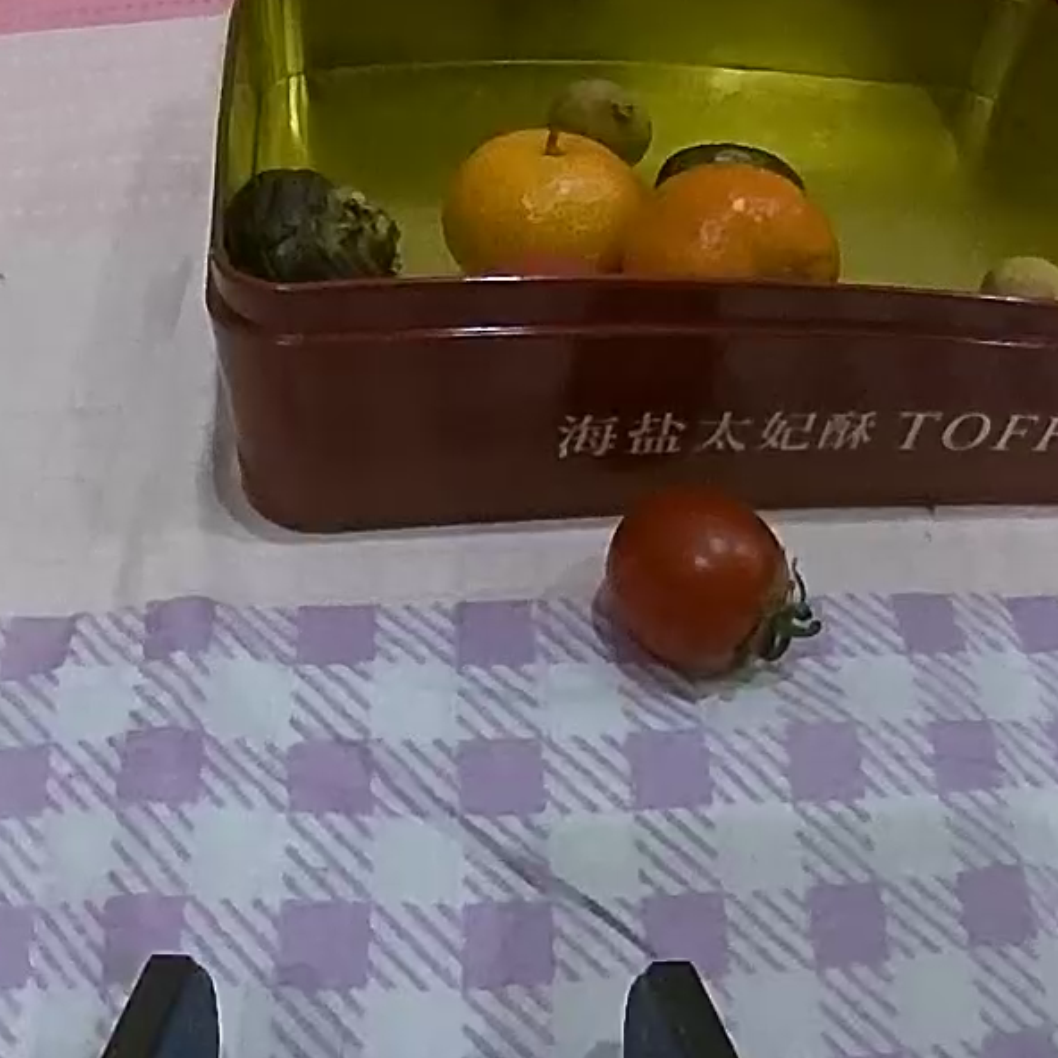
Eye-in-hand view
Operator: the red fruit at (701,590) how wide
Robot: 28 mm wide.
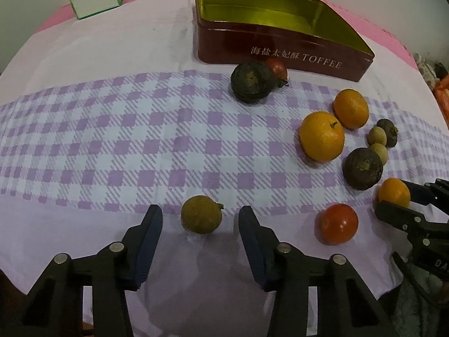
Operator: the small brown-green round fruit at (201,214) how wide
Robot: 26 mm wide.
